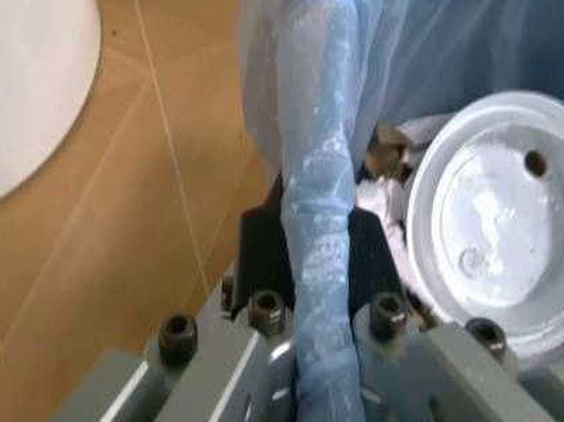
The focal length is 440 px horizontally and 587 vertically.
Estimate how far point (89, 146) lies from the blue liner at (323, 208) in the physical scene. Use mm. Tell me briefly.
Estimated: 441 mm.
Estimate how far point (67, 67) lies from point (158, 217) in the physical scene. Use mm. Tell me briefly.
Estimated: 146 mm.
Estimate how far point (335, 174) lies from point (126, 198) in the physical scene. Use mm. Tell me briefly.
Estimated: 401 mm.
